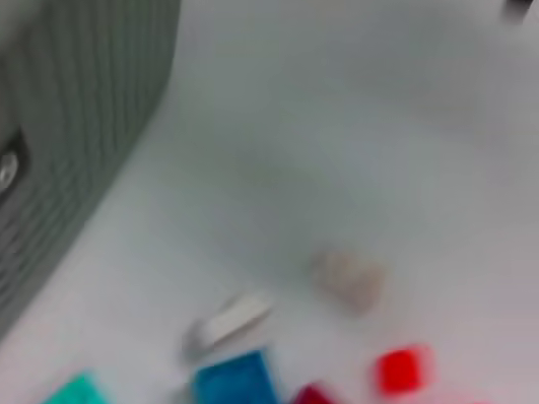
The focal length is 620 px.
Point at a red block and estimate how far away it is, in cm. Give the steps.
Pixel: (402, 375)
Opposite edges: (376, 376), (427, 367)
Span in the image = sqrt((427 - 376)^2 + (376 - 367)^2) = 52 px
Physical span: about 2.4 cm
Distance from the camera = focal length * physical span / span in the image = 620 * 2.4 / 52 = 28.6 cm
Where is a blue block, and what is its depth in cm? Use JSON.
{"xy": [236, 387], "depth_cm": 25.1}
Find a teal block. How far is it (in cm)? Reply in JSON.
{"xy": [77, 399], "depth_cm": 23.9}
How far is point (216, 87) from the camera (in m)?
0.333
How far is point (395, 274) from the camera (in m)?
0.295
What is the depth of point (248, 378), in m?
0.254
